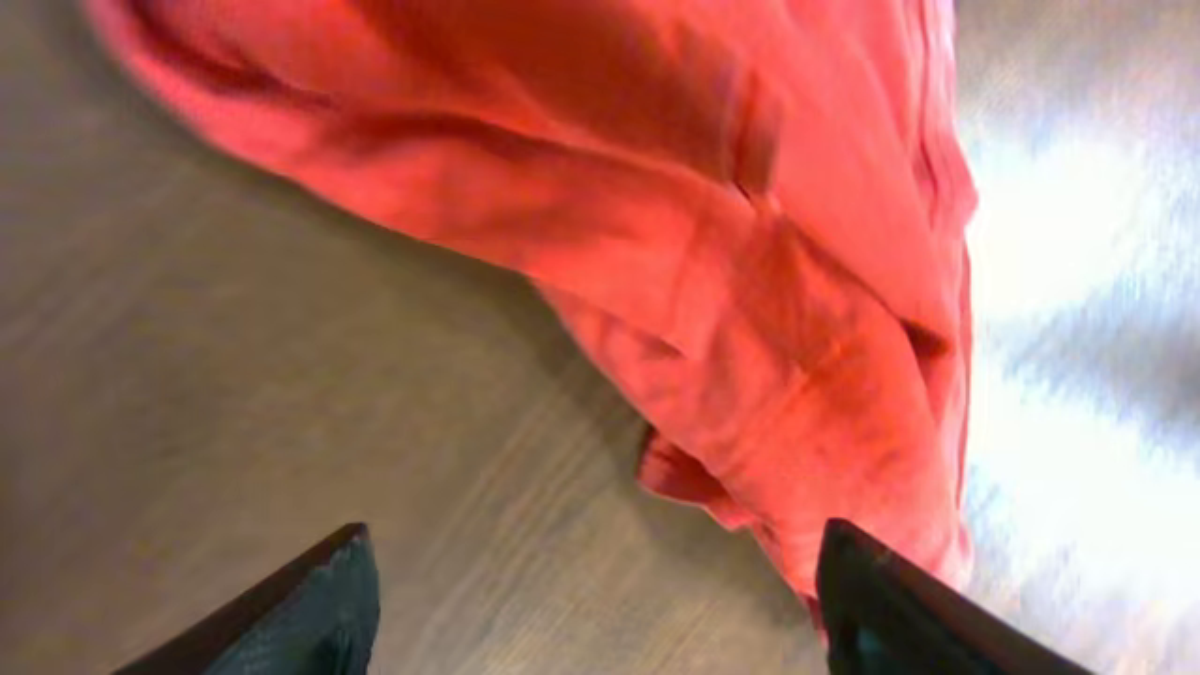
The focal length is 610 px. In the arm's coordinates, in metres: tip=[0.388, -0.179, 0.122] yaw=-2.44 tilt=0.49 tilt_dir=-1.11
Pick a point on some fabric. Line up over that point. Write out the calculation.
Fabric: at (685, 156)
Where the gripper would land: (552, 436)
Gap right in the picture ≈ 0.031 m
Gap up in the picture ≈ 0.085 m
Picture right, in the arm's axes = (cos(yaw), sin(yaw)) = (cos(-2.44), sin(-2.44)) = (-0.764, -0.645)
Picture up, in the arm's axes = (-sin(yaw), cos(yaw)) = (0.645, -0.764)
Move = gap right · picture right + gap up · picture up = 0.031 · (-0.764, -0.645) + 0.085 · (0.645, -0.764) = (0.031, -0.085) m
New position = tip + move = (0.388, -0.179) + (0.031, -0.085) = (0.419, -0.264) m
Length of the move = √(0.031² + (-0.085)²) = 0.090 m
Lined up before the move (within 0.02 m)? 0.090 ≥ 0.02, so no
